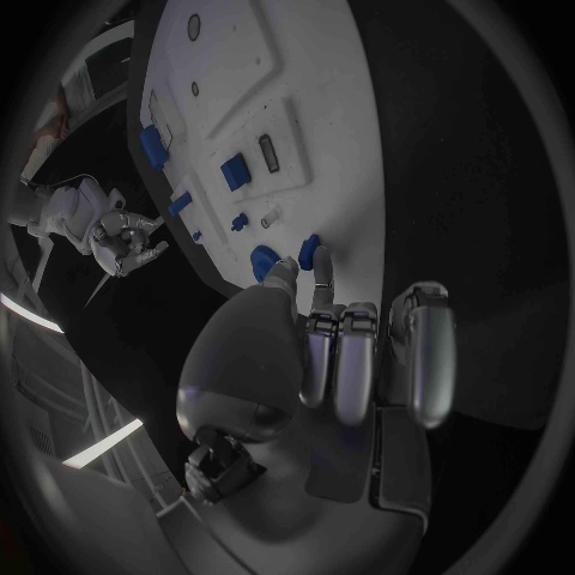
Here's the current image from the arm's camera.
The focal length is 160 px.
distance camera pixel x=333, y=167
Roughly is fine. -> I'd estimate 10 centimetres.
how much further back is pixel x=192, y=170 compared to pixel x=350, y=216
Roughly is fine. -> 7 centimetres more distance.
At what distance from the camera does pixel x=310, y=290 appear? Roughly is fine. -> Looks like 21 centimetres.
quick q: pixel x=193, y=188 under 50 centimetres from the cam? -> Yes
